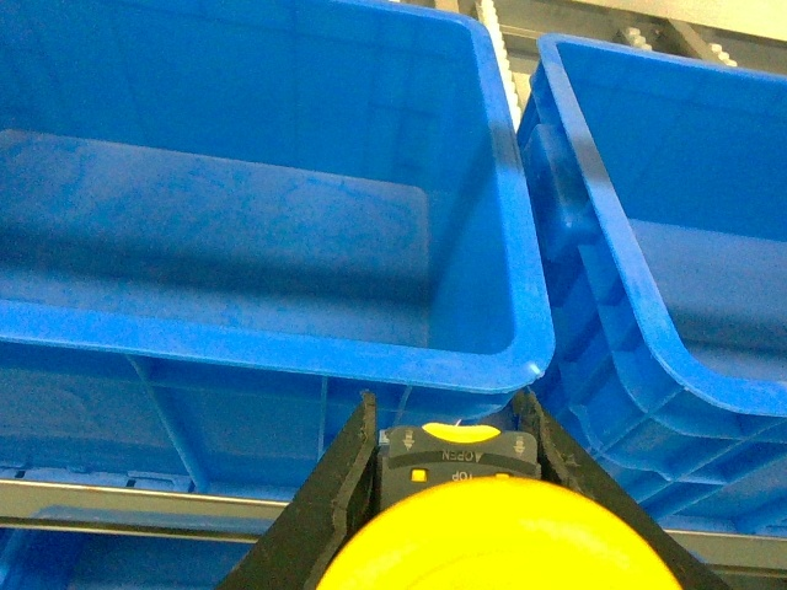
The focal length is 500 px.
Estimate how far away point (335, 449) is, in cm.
7.9
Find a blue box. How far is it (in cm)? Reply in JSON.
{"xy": [654, 153], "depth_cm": 44.0}
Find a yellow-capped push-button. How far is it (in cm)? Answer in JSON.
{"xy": [465, 435], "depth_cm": 8.9}
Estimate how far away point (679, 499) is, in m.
0.259
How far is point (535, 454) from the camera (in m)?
0.084
